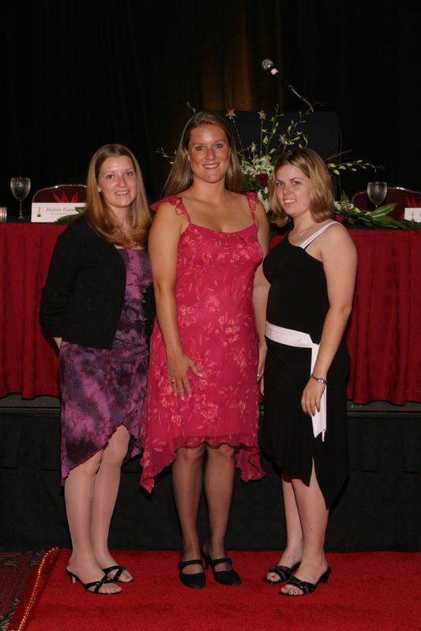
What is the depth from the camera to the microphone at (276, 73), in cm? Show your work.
Opposite edges: (262, 60), (313, 111)
Physical span across the line of sight: about 32.4 cm
Span in the image = sqrt((313 - 262)^2 + (111 - 60)^2) = 72 px
Focal length: about 800 px
Distance from the camera = focal length * physical span / span in the image = 800 * 32.4 / 72 = 360.0 cm
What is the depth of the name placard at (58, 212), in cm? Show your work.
Opposite edges: (31, 207), (84, 207)
Physical span across the line of sight: about 21.3 cm
Span in the image = 84 - 31 = 53 px
Distance from the camera = focal length * physical span / span in the image = 800 * 21.3 / 53 = 321.5 cm
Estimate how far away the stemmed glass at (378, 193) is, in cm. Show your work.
Opposite edges: (375, 181), (375, 208)
Physical span across the line of sight: about 11.3 cm
Span in the image = 208 - 181 = 27 px
Distance from the camera = focal length * physical span / span in the image = 800 * 11.3 / 27 = 334.8 cm
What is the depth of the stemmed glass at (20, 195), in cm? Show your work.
Opposite edges: (20, 176), (20, 219)
Physical span across the line of sight: about 18.6 cm
Span in the image = 219 - 176 = 43 px
Distance from the camera = focal length * physical span / span in the image = 800 * 18.6 / 43 = 346.0 cm
